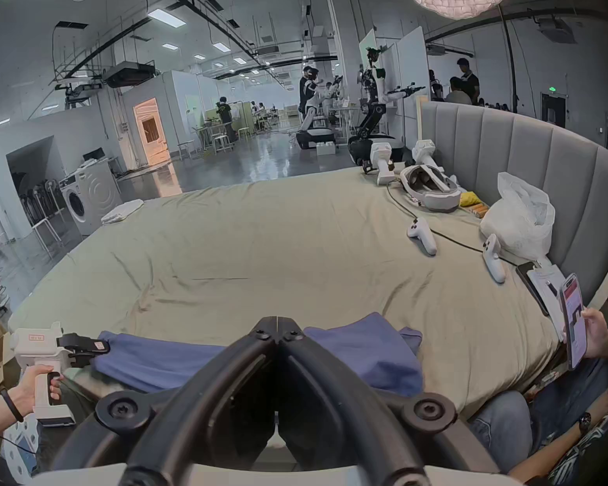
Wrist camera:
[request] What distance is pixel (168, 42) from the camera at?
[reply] The camera is 397.1 cm from pixel (168, 42).
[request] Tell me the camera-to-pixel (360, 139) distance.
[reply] That's 254.2 cm.
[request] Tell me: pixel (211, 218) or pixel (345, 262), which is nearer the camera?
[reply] Pixel (345, 262) sits closer.
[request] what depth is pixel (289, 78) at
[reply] I'd say 572.1 cm.
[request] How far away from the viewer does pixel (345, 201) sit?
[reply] Close to 82.3 cm.
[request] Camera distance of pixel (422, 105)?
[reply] Maybe 92.7 cm.
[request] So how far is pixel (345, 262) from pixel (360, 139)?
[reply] Looks like 248.1 cm.
